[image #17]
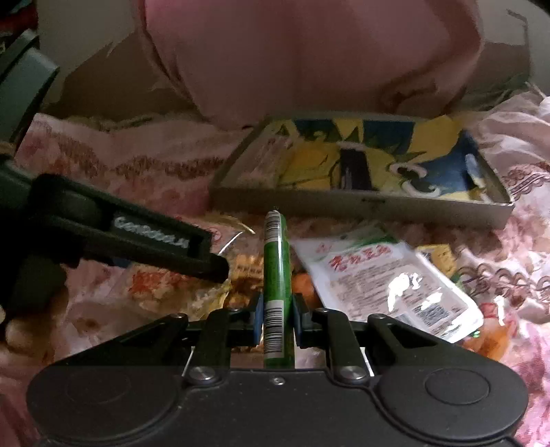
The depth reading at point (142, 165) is 41.7 cm.
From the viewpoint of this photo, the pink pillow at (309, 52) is 49.5 cm away.
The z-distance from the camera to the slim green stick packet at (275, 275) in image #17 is 13.4 cm.
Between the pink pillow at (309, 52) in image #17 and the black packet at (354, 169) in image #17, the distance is 40.3 cm.
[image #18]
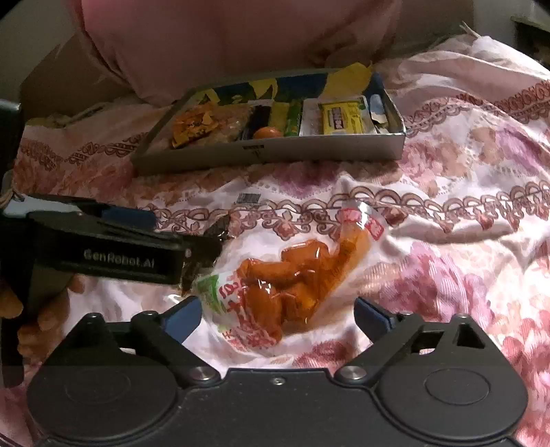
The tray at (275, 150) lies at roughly 27.3 cm from the camera.
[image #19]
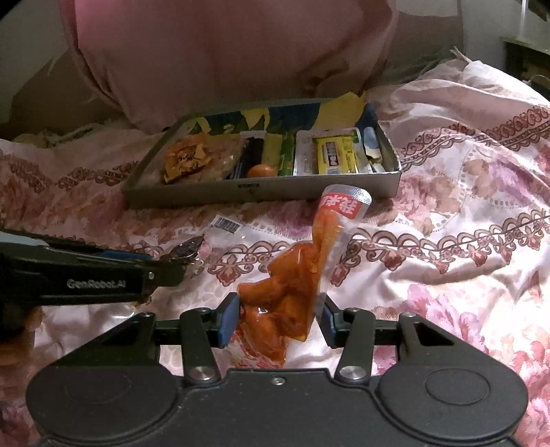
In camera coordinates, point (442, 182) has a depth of 26.7 cm.
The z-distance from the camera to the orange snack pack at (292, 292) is 13.1 cm.
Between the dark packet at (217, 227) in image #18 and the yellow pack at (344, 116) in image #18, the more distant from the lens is the yellow pack.
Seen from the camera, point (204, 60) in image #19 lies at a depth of 53.3 cm.
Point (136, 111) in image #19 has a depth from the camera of 52.5 cm.
